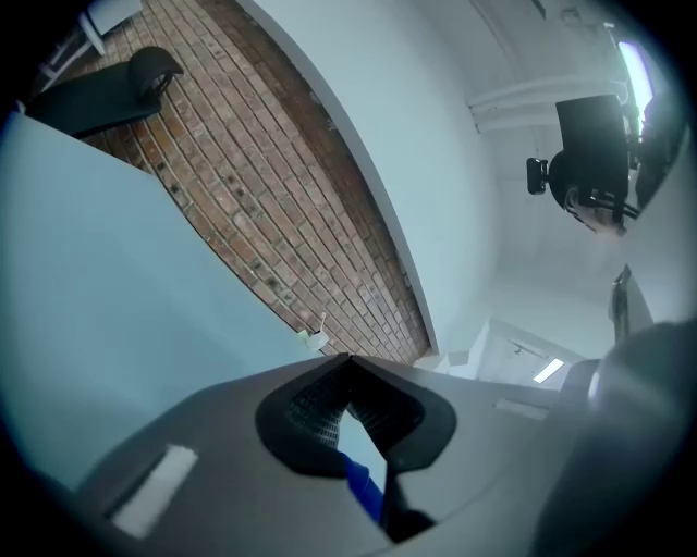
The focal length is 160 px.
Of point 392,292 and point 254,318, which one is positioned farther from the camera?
point 392,292

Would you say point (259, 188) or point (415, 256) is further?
point (415, 256)

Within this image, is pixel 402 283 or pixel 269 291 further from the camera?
pixel 402 283

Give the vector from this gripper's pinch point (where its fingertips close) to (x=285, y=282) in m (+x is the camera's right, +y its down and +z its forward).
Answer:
(-0.269, -0.029, 0.563)

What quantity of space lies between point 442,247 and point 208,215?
1.204m

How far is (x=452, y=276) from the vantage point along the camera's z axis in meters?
1.125

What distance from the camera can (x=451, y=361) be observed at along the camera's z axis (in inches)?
61.34

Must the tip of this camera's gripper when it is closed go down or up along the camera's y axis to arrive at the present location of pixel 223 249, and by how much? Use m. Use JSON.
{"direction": "up", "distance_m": 0.152}

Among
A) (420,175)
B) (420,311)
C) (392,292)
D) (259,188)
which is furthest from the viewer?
(420,311)

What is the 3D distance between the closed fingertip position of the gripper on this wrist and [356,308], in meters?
0.813

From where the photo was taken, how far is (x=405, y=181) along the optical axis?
0.678m

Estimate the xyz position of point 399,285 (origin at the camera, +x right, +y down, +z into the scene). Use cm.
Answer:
(33.5, 5.9, 104.5)

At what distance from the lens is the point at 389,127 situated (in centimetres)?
56.2

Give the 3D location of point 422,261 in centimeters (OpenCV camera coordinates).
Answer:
(41.8, -8.4, 87.9)

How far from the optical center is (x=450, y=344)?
4.869 feet

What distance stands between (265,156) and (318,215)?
319 mm

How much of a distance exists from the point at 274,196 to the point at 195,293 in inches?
17.70

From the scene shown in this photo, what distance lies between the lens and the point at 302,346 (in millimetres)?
664

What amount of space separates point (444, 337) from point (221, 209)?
182.9cm

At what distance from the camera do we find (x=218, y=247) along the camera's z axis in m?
0.507

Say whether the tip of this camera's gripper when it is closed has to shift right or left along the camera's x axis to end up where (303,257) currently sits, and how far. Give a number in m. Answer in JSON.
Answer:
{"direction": "left", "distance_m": 0.196}

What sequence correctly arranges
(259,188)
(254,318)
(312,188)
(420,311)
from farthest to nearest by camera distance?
(420,311)
(312,188)
(259,188)
(254,318)

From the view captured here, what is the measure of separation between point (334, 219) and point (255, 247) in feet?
1.165

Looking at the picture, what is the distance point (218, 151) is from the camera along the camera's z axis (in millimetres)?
410

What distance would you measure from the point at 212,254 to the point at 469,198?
1.601 metres

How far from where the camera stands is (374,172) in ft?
2.015

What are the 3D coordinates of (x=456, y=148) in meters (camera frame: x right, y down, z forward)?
(0.742, -0.873, 0.829)
